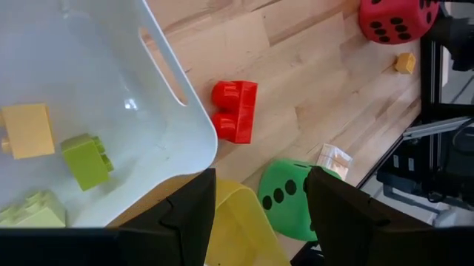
- Left of the end effector or right of it, where's the yellow block? Answer in JSON.
- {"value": "left"}
- what depth is the yellow block at
(in inches) Answer in JSON.
- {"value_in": 5.7}
- State the up/down offset of the yellow block from the gripper's pointing line in the gripper frame. (in inches) Answer in JSON. Positive means down.
- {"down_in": -0.4}
